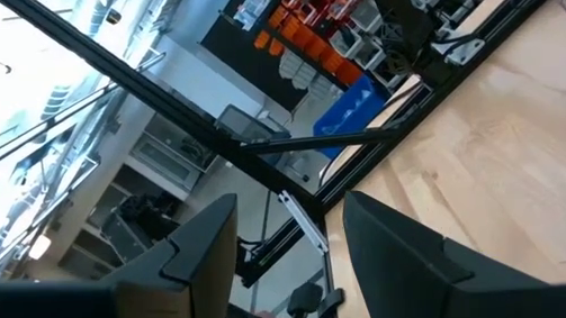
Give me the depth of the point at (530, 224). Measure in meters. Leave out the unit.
0.403

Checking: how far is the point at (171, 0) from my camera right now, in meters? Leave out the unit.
4.705

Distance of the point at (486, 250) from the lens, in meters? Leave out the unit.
0.427

